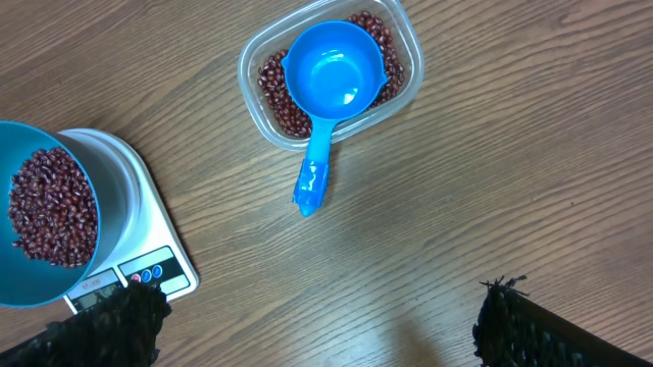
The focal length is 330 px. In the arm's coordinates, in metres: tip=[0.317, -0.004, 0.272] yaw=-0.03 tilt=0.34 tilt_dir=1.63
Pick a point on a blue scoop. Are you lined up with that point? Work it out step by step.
Blue scoop: at (332, 62)
Where the gripper would land: (333, 190)
Error right in the picture ≈ -0.002 m
Error up in the picture ≈ 0.131 m
Picture right, in the arm's axes = (cos(yaw), sin(yaw)) = (cos(-0.03), sin(-0.03)) = (1.000, -0.030)
Picture up, in the arm's axes = (-sin(yaw), cos(yaw)) = (0.030, 1.000)
Move = error right × picture right + error up × picture up = -0.002 × (1.000, -0.030) + 0.131 × (0.030, 1.000) = (0.002, 0.131) m
Goal = tip + move = (0.317, -0.004) + (0.002, 0.131) = (0.319, 0.127) m
Distance to move = √(0.002² + 0.131²) = 0.131 m
Lined up (within 0.02 m)? 0.131 ≥ 0.02, so no
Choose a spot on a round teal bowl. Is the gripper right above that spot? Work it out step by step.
Round teal bowl: at (37, 281)
Where the gripper would land: (333, 190)
Error right in the picture ≈ -0.291 m
Error up in the picture ≈ -0.088 m
Picture right, in the arm's axes = (cos(yaw), sin(yaw)) = (cos(-0.03), sin(-0.03)) = (1.000, -0.030)
Picture up, in the arm's axes = (-sin(yaw), cos(yaw)) = (0.030, 1.000)
Move = error right × picture right + error up × picture up = -0.291 × (1.000, -0.030) + (-0.088) × (0.030, 1.000) = (-0.294, -0.079) m
Goal = tip + move = (0.317, -0.004) + (-0.294, -0.079) = (0.023, -0.083) m
Distance to move = √((-0.294)² + (-0.079)²) = 0.304 m
Lined up (within 0.02 m)? 0.304 ≥ 0.02, so no
